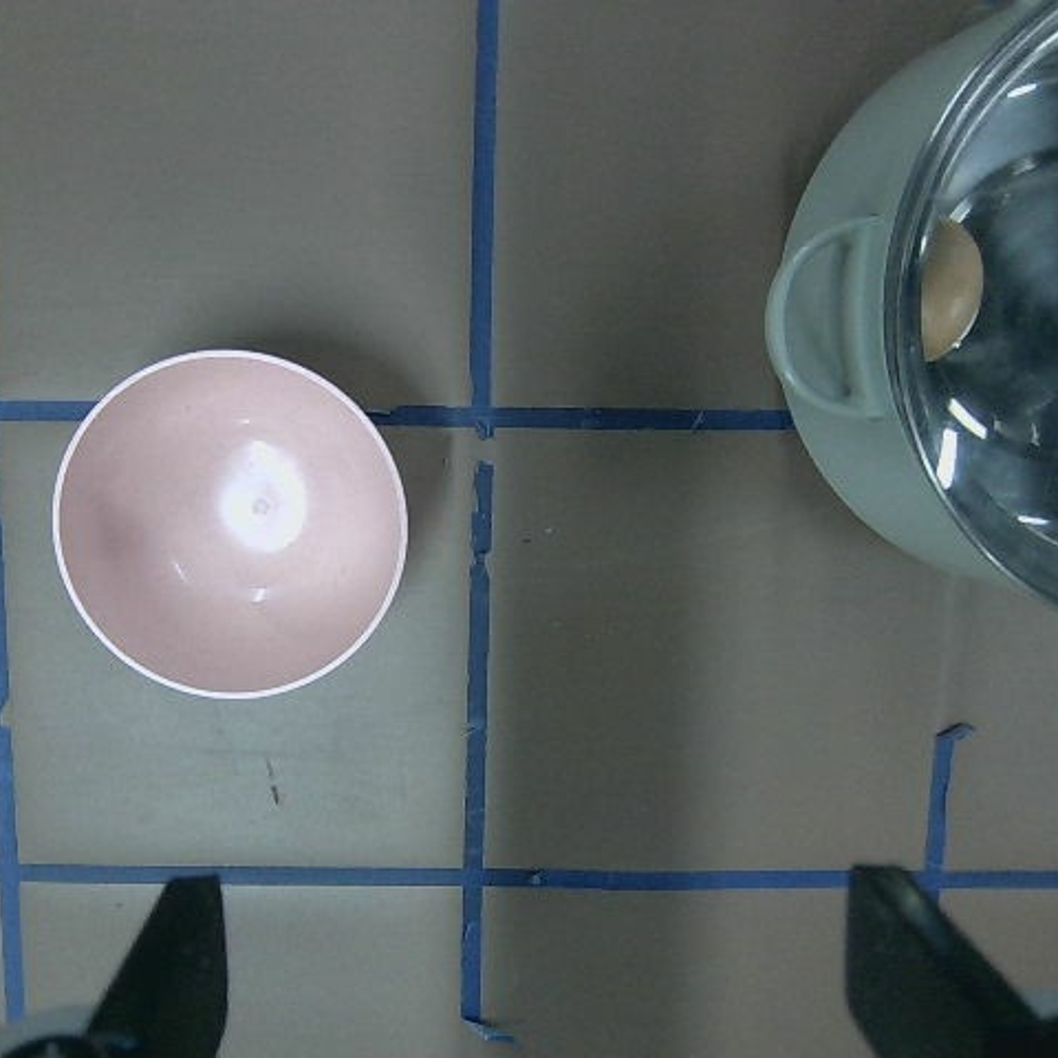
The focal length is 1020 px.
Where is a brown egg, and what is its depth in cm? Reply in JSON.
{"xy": [955, 258], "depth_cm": 41.0}
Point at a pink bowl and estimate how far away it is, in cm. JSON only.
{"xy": [230, 523], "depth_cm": 49.1}
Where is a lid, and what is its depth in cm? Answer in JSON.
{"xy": [1019, 325], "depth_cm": 45.3}
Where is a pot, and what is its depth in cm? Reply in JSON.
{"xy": [975, 203], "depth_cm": 44.2}
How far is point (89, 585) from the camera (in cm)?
44.0
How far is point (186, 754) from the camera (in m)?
0.52
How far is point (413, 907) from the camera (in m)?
0.53
